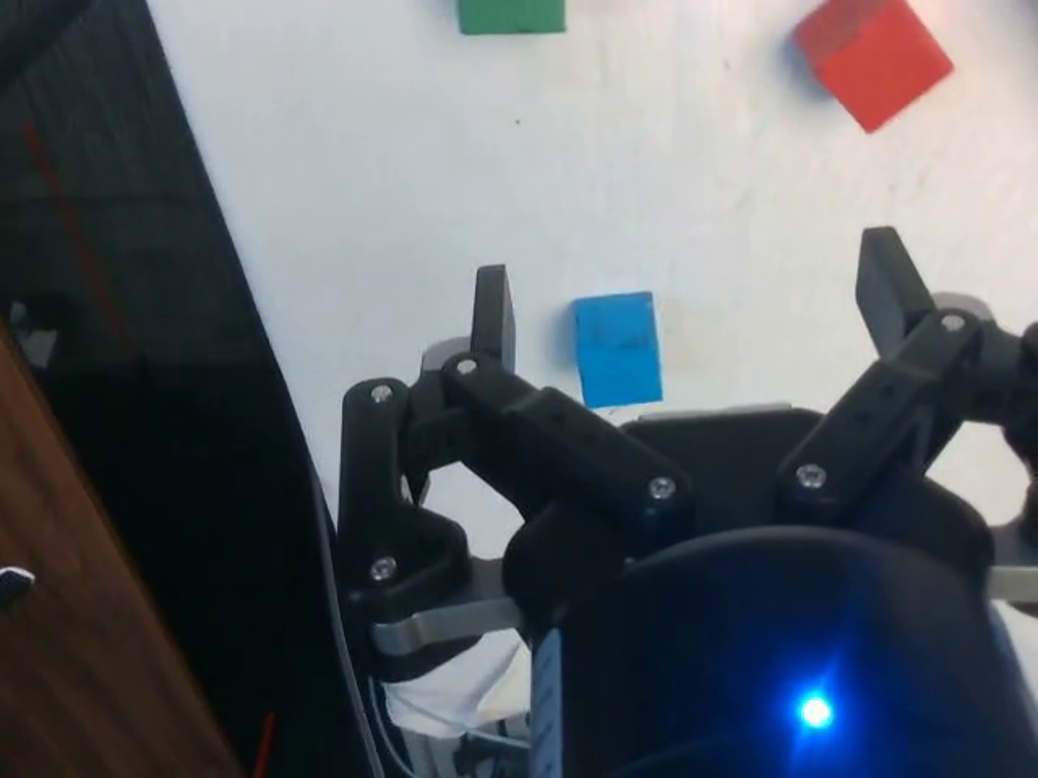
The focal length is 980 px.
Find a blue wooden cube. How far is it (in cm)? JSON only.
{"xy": [618, 347], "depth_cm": 58.8}
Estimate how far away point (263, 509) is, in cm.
163.9
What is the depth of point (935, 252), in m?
0.586
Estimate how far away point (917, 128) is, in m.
0.535
